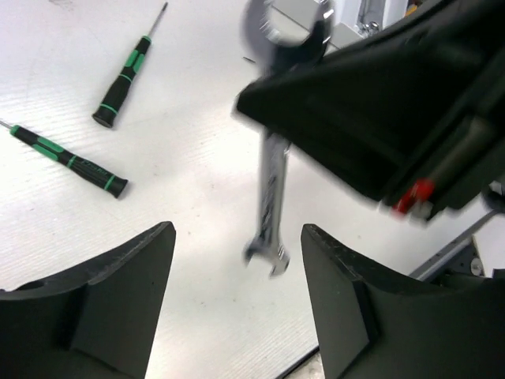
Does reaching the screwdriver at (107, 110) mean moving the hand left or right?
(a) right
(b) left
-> (b) left
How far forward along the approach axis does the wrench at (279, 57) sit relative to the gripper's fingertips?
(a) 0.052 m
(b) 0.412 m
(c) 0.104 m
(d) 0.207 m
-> (a) 0.052 m
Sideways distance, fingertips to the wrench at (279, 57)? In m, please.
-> right by 0.019 m
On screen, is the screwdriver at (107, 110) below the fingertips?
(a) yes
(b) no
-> (b) no
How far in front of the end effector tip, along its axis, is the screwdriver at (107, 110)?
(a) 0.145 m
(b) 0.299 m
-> (a) 0.145 m
